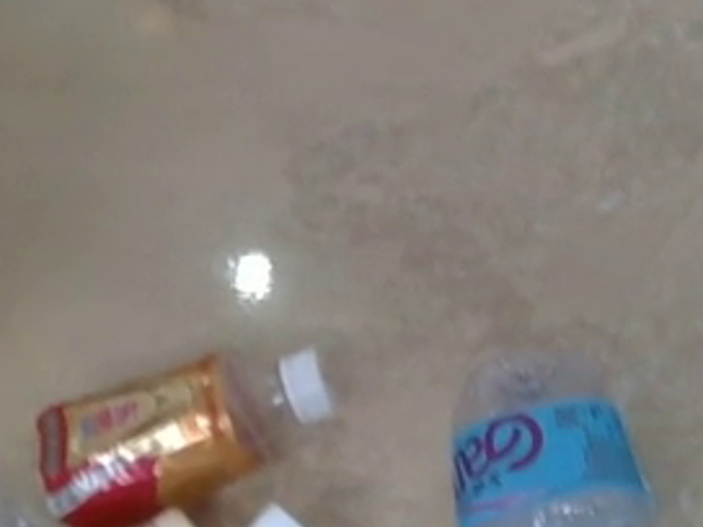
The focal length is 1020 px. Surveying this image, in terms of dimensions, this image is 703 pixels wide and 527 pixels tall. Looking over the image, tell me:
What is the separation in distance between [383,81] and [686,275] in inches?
8.31

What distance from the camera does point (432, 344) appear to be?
47.7 centimetres

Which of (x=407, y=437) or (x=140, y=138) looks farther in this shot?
(x=140, y=138)

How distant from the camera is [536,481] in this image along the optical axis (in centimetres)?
37.2

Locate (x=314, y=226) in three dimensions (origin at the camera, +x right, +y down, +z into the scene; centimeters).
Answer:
(-2.0, -2.0, 54.0)

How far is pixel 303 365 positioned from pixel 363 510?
0.068m

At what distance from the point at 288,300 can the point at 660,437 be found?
0.632ft

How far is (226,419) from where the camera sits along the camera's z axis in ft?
1.392

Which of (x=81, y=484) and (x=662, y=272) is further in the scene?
(x=662, y=272)

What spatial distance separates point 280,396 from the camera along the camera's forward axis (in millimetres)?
447

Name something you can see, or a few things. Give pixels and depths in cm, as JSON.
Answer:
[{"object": "gold-and-red labelled bottle", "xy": [151, 440], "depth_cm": 42.7}]

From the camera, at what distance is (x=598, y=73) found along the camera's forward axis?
0.538 meters

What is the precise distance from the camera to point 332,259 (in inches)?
20.60

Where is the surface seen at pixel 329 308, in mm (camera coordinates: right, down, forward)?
(-11, 23, 507)

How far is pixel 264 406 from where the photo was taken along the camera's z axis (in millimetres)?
484

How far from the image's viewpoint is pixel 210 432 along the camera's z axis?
0.425 meters

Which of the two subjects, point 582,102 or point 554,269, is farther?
point 582,102

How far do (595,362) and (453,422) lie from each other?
0.078 m
